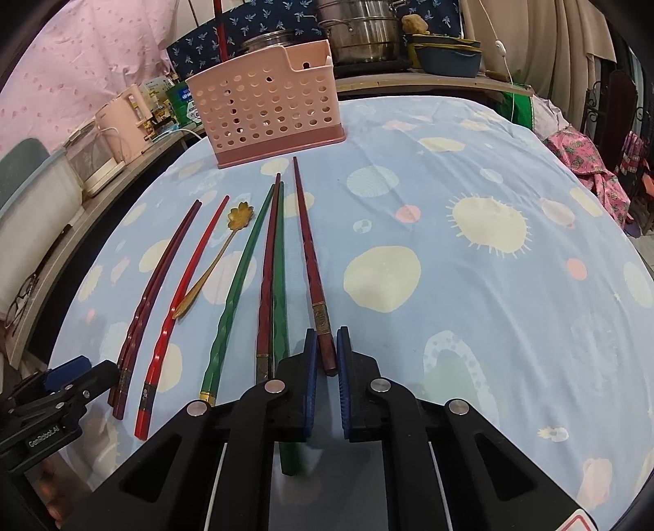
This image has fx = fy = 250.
Q1. Along the camera's optical axis, how much farther is point (364,159) than point (164,350)? Measure in centimetres.
A1. 9.9 centimeters.

Q2. Find the depth of point (346,86). Measure in centimetres.
A2. 53.3 centimeters.

Q3. From the camera's point of view, is point (186,102) or point (152,422) farther away?
A3. Point (186,102).

Q4. Can you tell how far point (377,59) is from the camera? Measure in centimetres.
A4. 61.2 centimeters.

Q5. the depth at point (475,271)? Measure in centimetres.
A5. 13.3 centimeters.

Q6. Tell me how far it is between point (364,159) and point (346,86). Measure in centimetres.
A6. 47.8 centimeters.

